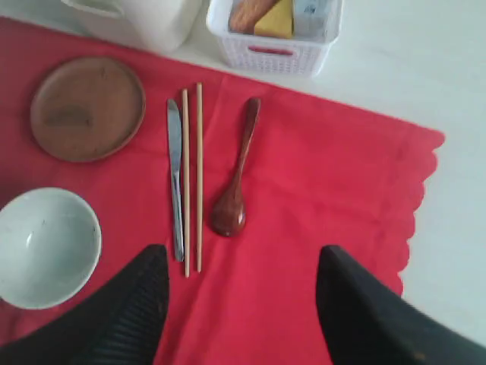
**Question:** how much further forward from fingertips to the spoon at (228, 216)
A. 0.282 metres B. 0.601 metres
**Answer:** A. 0.282 metres

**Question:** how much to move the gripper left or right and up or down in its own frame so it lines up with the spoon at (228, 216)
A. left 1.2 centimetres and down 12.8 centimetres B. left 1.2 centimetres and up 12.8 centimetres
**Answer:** A. left 1.2 centimetres and down 12.8 centimetres

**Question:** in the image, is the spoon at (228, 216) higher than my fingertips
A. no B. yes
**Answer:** B. yes

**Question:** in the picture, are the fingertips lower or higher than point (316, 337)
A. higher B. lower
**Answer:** A. higher

